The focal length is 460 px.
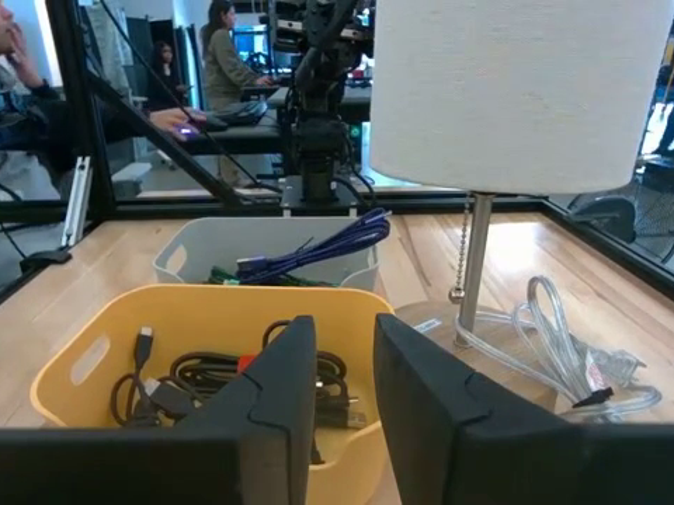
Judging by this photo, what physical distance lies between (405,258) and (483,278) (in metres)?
0.102

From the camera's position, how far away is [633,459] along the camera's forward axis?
0.122 feet

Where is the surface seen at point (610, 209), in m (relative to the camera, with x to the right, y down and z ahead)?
(0.395, -0.062, 0.685)

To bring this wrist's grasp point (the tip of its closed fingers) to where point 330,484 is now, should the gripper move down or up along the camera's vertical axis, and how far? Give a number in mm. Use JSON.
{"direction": "down", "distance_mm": 95}

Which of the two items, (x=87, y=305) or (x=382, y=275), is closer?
(x=87, y=305)

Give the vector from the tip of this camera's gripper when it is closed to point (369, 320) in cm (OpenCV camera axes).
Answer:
(2.1, 3.0, 22.1)

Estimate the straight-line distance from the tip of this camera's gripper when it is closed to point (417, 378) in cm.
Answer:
3.3

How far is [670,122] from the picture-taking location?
4.048 meters

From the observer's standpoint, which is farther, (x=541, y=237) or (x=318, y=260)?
(x=541, y=237)

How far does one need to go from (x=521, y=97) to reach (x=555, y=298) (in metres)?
0.150

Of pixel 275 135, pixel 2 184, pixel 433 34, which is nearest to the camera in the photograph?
pixel 433 34

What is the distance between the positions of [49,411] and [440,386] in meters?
0.247

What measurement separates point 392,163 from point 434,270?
31.4cm

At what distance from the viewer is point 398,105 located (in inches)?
10.22

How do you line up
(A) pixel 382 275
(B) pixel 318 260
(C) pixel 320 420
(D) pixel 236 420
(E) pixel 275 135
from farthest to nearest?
(E) pixel 275 135
(A) pixel 382 275
(B) pixel 318 260
(C) pixel 320 420
(D) pixel 236 420

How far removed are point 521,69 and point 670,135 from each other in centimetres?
481.0

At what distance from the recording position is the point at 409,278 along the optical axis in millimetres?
540

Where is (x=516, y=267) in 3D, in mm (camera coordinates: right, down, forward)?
(218, 18, 571)

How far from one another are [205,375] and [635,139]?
11.97 inches

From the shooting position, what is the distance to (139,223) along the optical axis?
716mm

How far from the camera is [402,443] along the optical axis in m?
0.087

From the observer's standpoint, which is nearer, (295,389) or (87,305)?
(295,389)

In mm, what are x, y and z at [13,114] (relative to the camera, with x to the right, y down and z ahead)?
(-493, -211, 654)

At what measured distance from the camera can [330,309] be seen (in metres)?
0.339

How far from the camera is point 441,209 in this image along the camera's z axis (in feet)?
2.522

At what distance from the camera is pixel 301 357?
80mm

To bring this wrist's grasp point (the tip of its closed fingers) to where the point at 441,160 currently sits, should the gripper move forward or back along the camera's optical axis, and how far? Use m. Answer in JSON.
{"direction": "forward", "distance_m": 0.140}
